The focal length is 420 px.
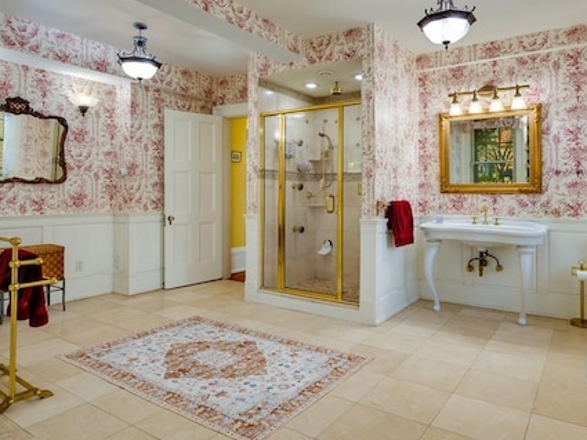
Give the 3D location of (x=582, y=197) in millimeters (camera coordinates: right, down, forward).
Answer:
(2587, -197, 3599)

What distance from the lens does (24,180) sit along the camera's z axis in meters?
4.33

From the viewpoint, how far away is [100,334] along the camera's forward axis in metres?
3.53

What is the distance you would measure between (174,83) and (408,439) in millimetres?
4552

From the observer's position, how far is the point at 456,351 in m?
3.01

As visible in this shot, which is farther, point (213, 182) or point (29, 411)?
point (213, 182)

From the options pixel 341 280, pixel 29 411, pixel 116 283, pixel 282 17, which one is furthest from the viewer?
pixel 116 283

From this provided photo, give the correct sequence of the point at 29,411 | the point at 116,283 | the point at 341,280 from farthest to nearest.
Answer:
the point at 116,283 → the point at 341,280 → the point at 29,411

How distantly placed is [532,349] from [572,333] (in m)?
0.63

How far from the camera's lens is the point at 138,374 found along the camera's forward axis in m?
2.72

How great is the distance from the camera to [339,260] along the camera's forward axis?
4270 millimetres

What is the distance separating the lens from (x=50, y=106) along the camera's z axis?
14.8 ft

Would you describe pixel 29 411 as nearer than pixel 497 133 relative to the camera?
Yes

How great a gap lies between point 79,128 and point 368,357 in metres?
3.91

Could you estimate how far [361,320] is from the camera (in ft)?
12.2

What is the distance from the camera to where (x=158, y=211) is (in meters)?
5.10

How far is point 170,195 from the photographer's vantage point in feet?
16.8

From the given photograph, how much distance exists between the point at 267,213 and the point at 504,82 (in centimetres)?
270

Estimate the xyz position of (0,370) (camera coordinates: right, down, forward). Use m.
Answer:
(-1.78, 0.92, 2.69)

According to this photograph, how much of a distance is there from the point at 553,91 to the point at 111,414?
424 centimetres

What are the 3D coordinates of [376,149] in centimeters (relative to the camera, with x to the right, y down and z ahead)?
(73, -61, 364)

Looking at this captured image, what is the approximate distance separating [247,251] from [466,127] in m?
2.60

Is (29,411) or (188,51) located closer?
(29,411)
